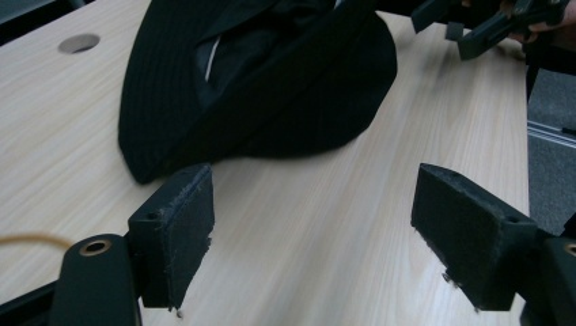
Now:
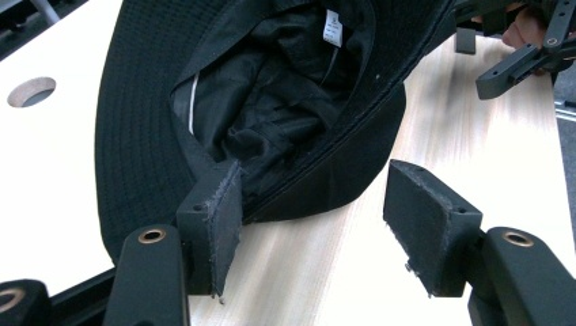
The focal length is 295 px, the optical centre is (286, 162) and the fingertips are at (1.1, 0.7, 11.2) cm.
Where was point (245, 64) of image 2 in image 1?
[262, 37]
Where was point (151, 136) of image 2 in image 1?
[172, 80]
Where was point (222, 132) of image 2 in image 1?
[233, 84]
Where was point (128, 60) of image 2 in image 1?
[163, 18]
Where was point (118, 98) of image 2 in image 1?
[150, 46]
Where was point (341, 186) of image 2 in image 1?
[330, 129]
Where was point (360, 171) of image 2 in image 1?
[348, 121]
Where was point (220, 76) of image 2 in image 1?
[239, 44]
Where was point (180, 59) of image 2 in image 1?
[206, 21]
